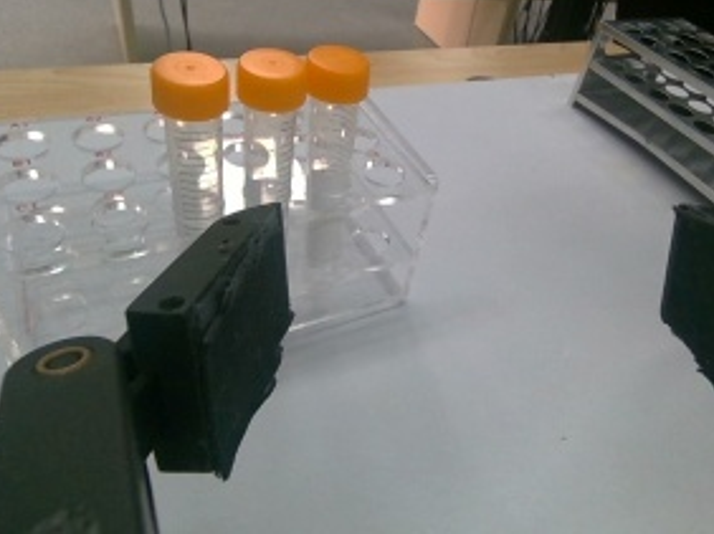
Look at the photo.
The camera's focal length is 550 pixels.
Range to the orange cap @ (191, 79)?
roughly 15.0 cm

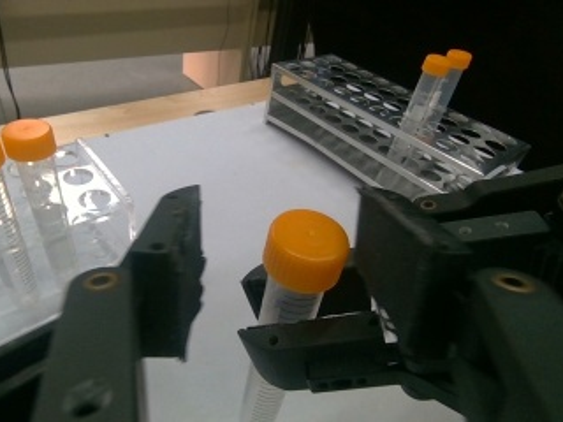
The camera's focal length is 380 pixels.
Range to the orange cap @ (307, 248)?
roughly 9.4 cm

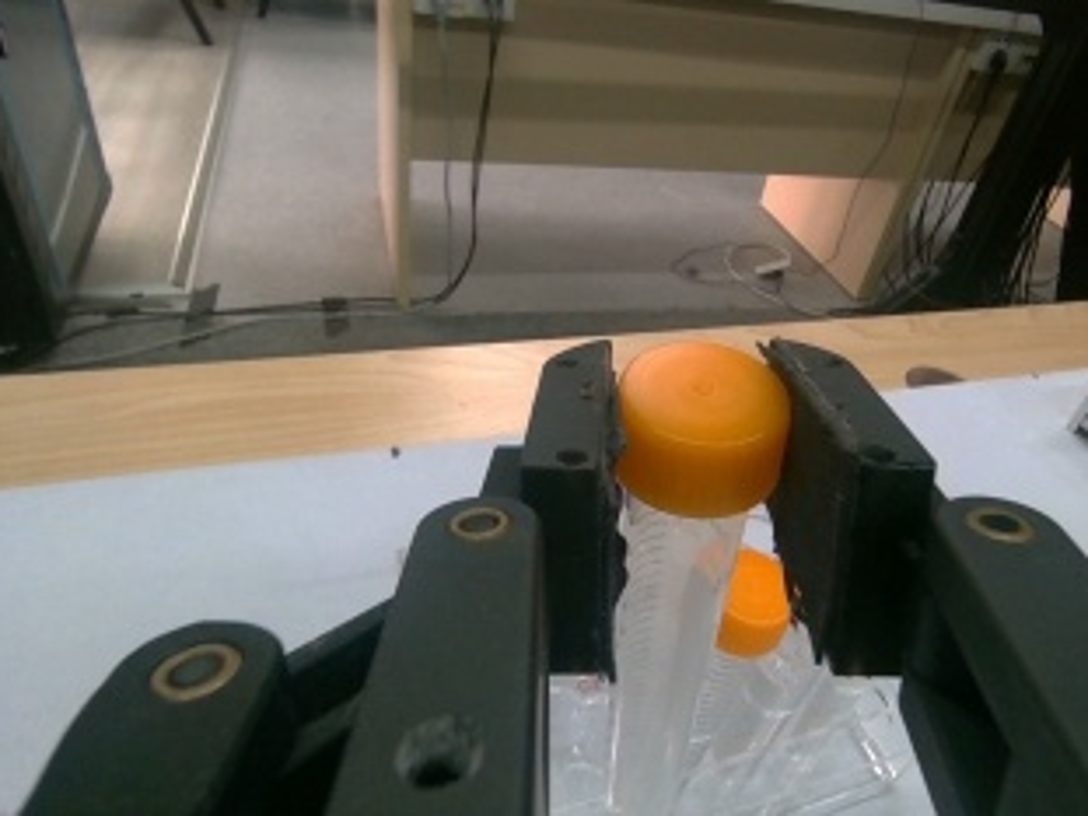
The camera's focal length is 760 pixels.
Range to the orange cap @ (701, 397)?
roughly 10.0 cm

